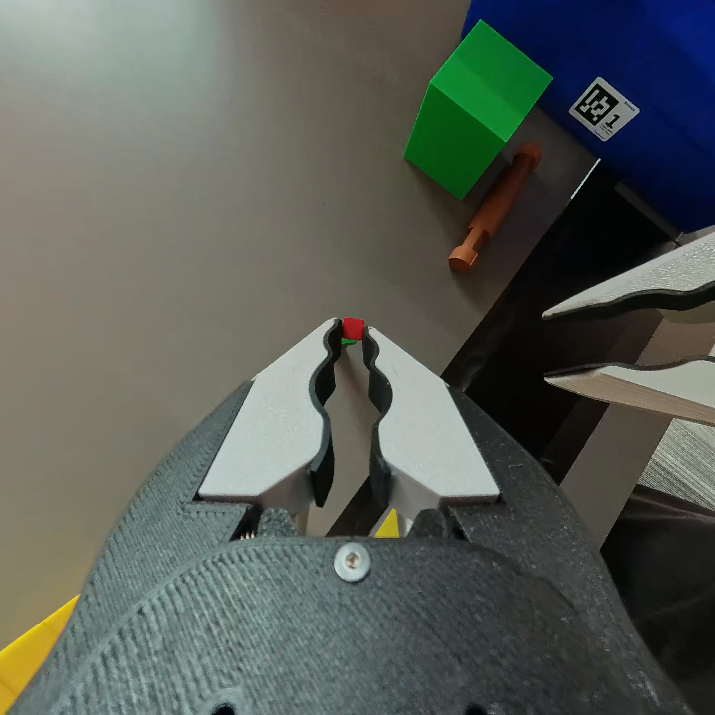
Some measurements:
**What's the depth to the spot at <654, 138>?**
228 mm

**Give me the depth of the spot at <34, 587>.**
184 mm

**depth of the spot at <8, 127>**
206 mm

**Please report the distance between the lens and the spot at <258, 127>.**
230 mm

